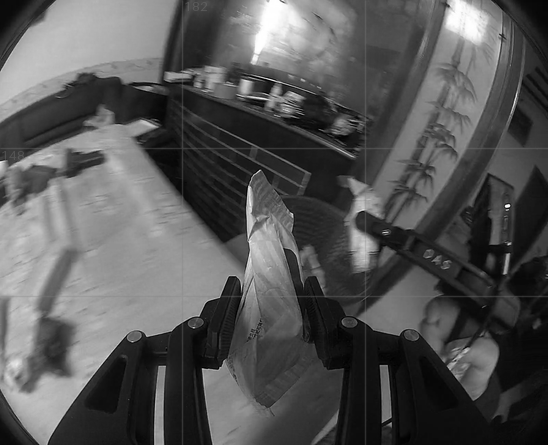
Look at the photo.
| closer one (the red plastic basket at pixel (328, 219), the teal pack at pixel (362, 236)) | the teal pack |
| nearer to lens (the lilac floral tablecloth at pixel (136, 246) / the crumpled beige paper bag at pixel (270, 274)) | the crumpled beige paper bag |
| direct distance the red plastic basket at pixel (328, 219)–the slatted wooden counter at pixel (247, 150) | 0.44 m |
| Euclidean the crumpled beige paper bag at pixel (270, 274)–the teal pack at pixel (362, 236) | 0.12 m |
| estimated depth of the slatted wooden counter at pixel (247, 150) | 0.69 m |
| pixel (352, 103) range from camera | 0.56 m |
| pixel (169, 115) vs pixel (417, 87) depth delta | 0.67 m |
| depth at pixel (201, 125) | 0.79 m |
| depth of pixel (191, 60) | 0.91 m |
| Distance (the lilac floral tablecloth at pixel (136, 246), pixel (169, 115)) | 1.16 m |
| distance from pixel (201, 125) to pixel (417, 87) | 0.81 m |
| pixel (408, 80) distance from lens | 0.31 m |
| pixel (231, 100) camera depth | 0.64 m |
